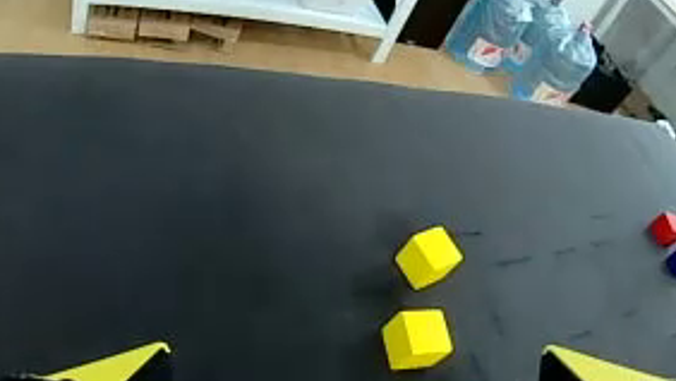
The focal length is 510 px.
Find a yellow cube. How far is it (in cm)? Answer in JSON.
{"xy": [418, 343], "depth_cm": 29.2}
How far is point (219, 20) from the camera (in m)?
1.60
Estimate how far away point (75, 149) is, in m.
0.31
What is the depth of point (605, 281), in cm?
45.0
